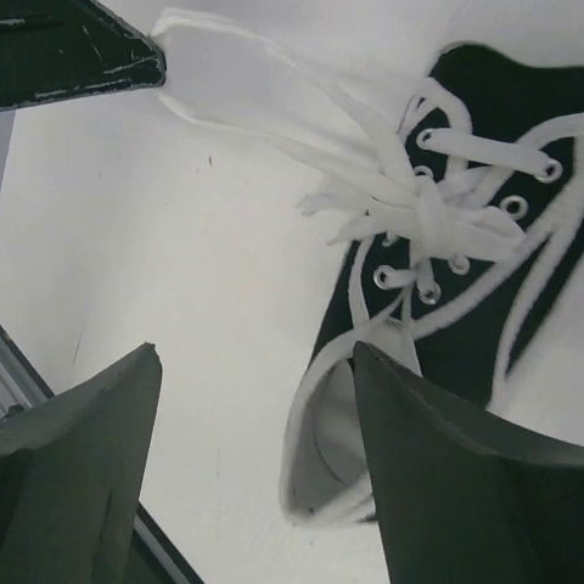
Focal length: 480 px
**Question:** Would lining up on the sneaker at pixel x=522, y=152 mean heading right?
**Answer:** Yes.

**Question:** Would the gripper have to move left or right to meet the black tongue at pixel x=509, y=96?
**Answer:** right

**Question:** how far forward along the tool axis is the black tongue at pixel x=509, y=96 relative to the finger tips
I need it in centimeters.
**Answer:** 8.1

